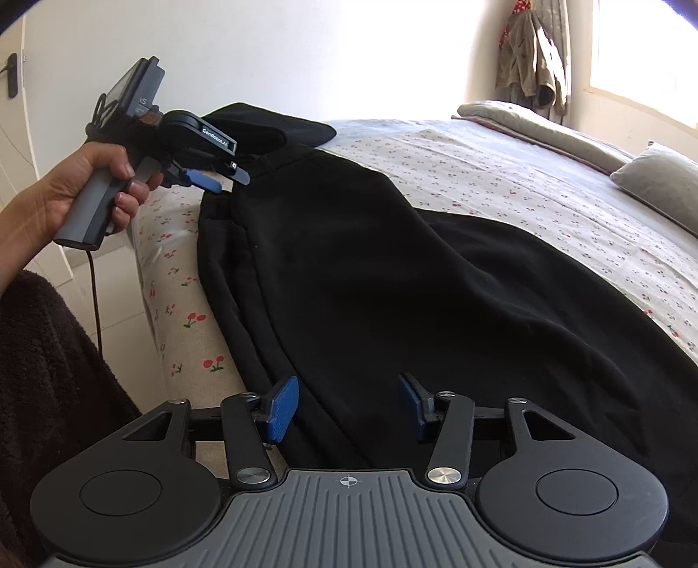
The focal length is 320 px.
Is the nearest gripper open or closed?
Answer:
Open
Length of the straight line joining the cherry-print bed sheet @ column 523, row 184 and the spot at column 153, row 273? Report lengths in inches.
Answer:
23 inches.
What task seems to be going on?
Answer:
Handling or folding black fabric on a bed
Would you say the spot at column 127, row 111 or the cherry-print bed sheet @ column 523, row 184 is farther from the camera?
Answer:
The cherry-print bed sheet @ column 523, row 184.
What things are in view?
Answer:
Black cloth, bed with cherry-print sheet, pillow, hanging jacket, hand-held gripper, person's hand, door, window
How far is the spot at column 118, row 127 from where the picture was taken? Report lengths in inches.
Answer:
7 inches.
